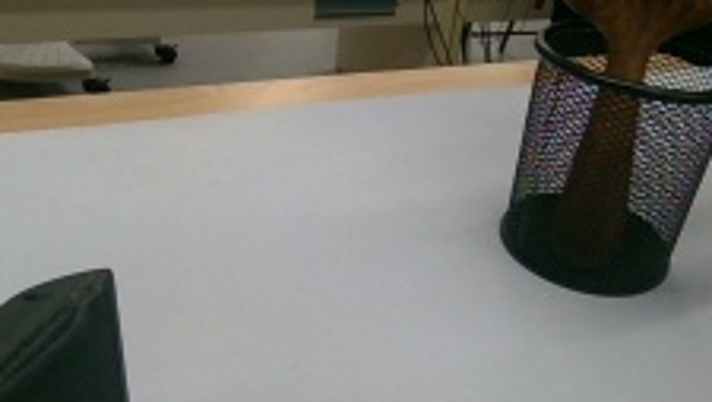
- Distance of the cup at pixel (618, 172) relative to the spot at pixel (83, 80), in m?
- 1.782 metres
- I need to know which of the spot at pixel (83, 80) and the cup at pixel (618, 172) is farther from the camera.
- The spot at pixel (83, 80)
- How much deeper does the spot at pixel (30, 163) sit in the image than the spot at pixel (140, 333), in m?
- 0.102 metres
